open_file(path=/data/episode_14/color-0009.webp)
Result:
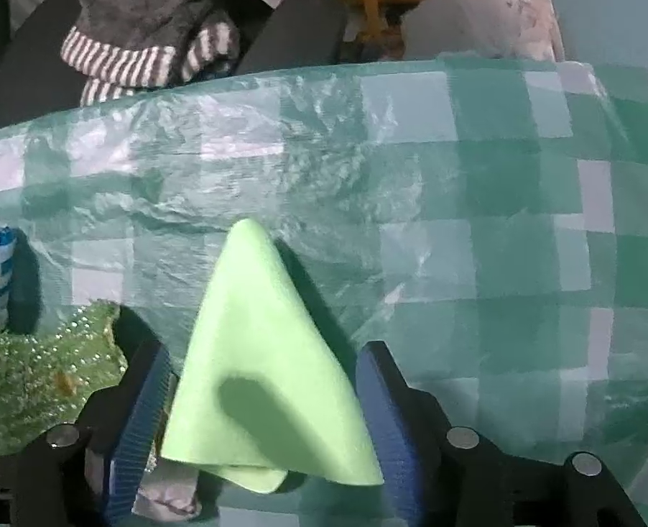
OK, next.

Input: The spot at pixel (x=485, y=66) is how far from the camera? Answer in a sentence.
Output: From the lens, the spot at pixel (x=485, y=66) is about 6.5 inches away.
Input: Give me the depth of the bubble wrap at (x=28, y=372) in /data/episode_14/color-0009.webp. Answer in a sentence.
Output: The photo places the bubble wrap at (x=28, y=372) in /data/episode_14/color-0009.webp at a depth of 5.8 inches.
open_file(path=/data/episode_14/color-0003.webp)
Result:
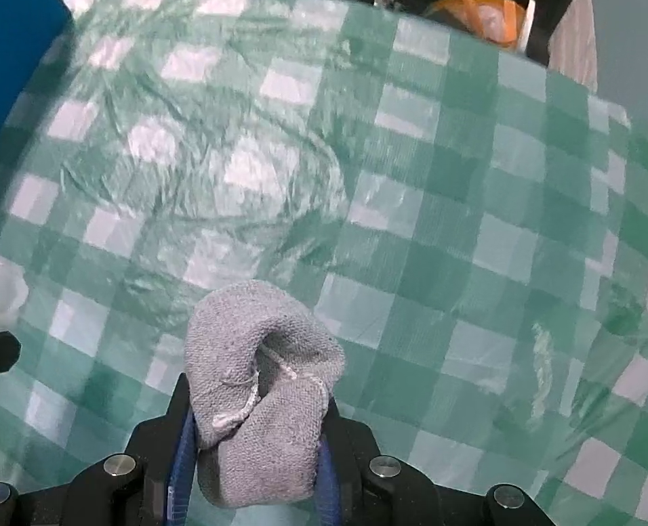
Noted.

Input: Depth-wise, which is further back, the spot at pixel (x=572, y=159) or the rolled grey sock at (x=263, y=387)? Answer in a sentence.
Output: Between the spot at pixel (x=572, y=159) and the rolled grey sock at (x=263, y=387), the greater distance from the camera belongs to the spot at pixel (x=572, y=159).
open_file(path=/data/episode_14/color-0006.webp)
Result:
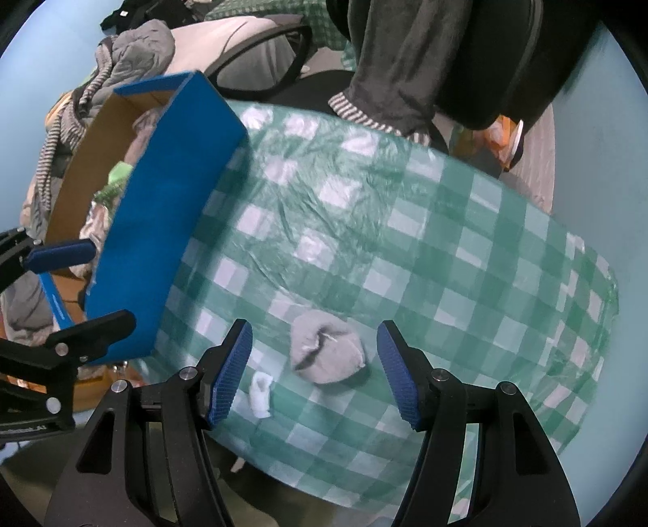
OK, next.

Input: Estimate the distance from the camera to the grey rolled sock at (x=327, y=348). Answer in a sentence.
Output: The grey rolled sock at (x=327, y=348) has a depth from the camera of 6.9 inches.
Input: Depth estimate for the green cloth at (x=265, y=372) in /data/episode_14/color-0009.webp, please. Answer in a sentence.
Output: The distance between the lens and the green cloth at (x=265, y=372) in /data/episode_14/color-0009.webp is 5.7 inches.
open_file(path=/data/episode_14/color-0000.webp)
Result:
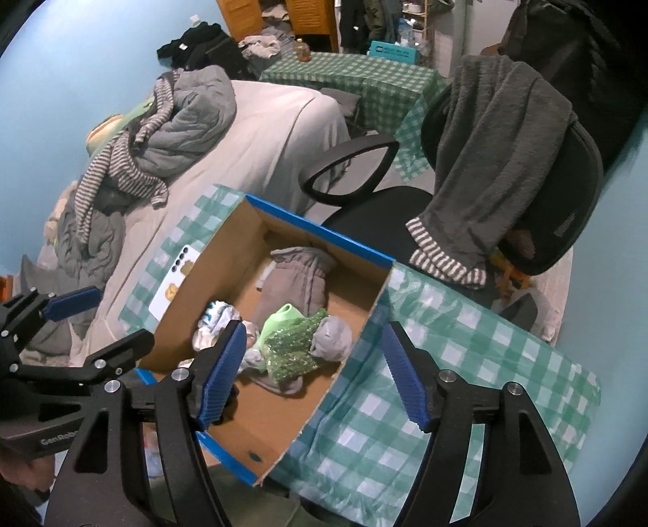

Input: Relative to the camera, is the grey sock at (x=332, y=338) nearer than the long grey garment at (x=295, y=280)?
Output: yes
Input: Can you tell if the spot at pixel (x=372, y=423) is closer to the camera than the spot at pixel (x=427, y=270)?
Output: yes
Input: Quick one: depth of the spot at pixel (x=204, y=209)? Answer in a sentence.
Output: Looking through the camera, the spot at pixel (x=204, y=209) is about 19.4 inches away.
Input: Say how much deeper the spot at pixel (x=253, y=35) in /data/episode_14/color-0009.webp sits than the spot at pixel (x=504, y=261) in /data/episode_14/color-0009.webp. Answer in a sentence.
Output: The offset in depth of the spot at pixel (x=253, y=35) in /data/episode_14/color-0009.webp relative to the spot at pixel (x=504, y=261) in /data/episode_14/color-0009.webp is 9.3 inches.
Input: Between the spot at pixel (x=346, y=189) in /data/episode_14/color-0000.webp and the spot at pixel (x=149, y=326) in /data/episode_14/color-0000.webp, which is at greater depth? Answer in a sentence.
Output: Comparing how far the spot at pixel (x=346, y=189) in /data/episode_14/color-0000.webp and the spot at pixel (x=149, y=326) in /data/episode_14/color-0000.webp are from the camera, the farther is the spot at pixel (x=346, y=189) in /data/episode_14/color-0000.webp.
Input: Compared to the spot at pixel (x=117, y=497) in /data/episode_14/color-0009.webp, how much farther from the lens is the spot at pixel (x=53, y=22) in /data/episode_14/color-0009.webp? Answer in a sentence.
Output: The depth gap between the spot at pixel (x=117, y=497) in /data/episode_14/color-0009.webp and the farther spot at pixel (x=53, y=22) in /data/episode_14/color-0009.webp is 15.4 inches.
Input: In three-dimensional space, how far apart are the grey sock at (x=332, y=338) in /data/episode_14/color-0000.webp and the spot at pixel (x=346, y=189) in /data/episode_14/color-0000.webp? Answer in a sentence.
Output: The vector from the grey sock at (x=332, y=338) in /data/episode_14/color-0000.webp to the spot at pixel (x=346, y=189) in /data/episode_14/color-0000.webp has a length of 44.9 inches.
